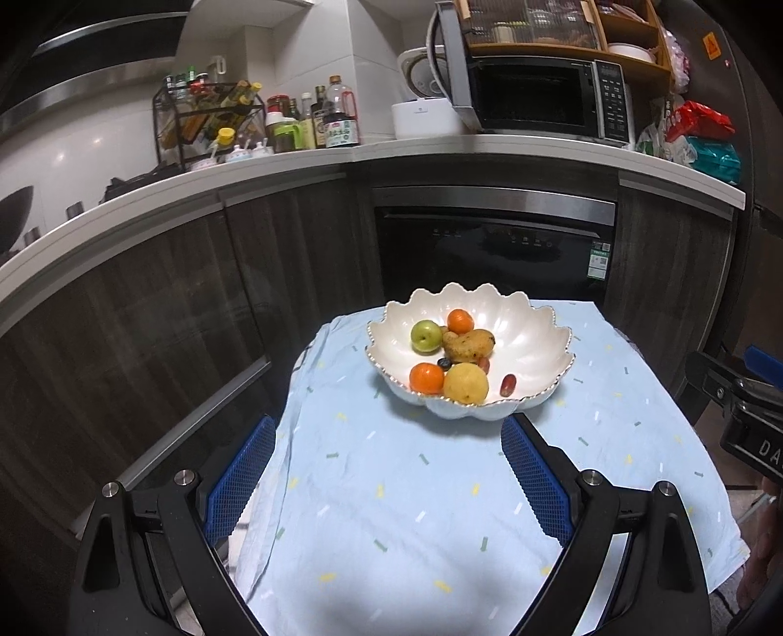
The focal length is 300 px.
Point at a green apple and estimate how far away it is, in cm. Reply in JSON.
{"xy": [426, 336], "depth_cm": 43.5}
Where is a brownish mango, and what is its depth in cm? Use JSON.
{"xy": [469, 345], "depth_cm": 41.0}
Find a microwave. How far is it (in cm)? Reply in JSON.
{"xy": [539, 96], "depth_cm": 57.2}
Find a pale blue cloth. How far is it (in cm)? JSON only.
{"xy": [416, 489], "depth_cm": 27.4}
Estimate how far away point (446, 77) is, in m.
0.382
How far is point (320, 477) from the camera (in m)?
0.292
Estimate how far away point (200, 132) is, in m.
0.679
